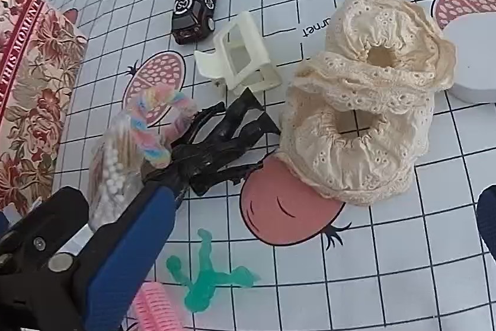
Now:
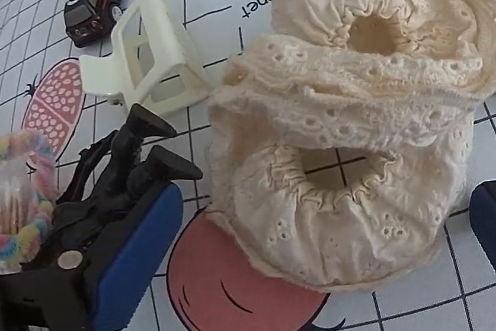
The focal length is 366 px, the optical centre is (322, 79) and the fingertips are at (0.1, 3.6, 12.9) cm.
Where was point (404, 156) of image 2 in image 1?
[390, 121]
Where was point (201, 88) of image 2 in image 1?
[275, 79]
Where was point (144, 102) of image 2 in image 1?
[246, 85]
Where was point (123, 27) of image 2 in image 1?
[224, 35]
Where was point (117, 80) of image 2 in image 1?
[220, 69]
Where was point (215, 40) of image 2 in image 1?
[284, 49]
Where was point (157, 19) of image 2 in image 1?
[252, 33]
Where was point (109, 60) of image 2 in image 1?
[212, 55]
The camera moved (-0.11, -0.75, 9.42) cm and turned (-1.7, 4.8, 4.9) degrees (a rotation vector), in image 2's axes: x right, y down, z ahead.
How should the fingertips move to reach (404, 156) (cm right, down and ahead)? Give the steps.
Same point in image 1: (390, 121)
Lens distortion: small
Corrected for the turn = (390, 121) rotated by (1.7, -4.8, -4.9) degrees = (361, 105)
Shift in y = 105 − 156 = -51 px
Pixels from centre = 105 − 79 = 26 px
Depth = (focal length × move down − pixels from centre × move ahead) / shift = (366 × (-0.75) − 26 × 9.42) / (-51) = (-274.5 − 244.92) / (-51) = -519.42 / (-51) = 10.2 cm
Right of the camera = (x − centre x) × depth / focal length = (404 − 322) × 10.2 / 366 = 2.3 cm
Down from the camera = (y − centre y) × depth / focal length = (156 − 79) × 10.2 / 366 = 2.1 cm
Offset = (right, down, depth) − fingertips = (2.3, 2.1, 10.2) − (0.1, 3.6, 12.9) = (2.2, -1.5, -2.7) cm
Between the fingers? no
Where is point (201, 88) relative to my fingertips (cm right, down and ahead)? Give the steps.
Same point in image 1: (275, 79)
Lens distortion: too large to triangulate
Depth by eye ≈ 14.9 cm
Right of the camera ≈ -5.1 cm
Down from the camera ≈ 0.4 cm
Offset = (right, down, depth) − fingertips = (-5.1, 0.4, 14.9) − (0.1, 3.6, 12.9) = (-5.2, -3.2, 2.0) cm
Between the fingers? no
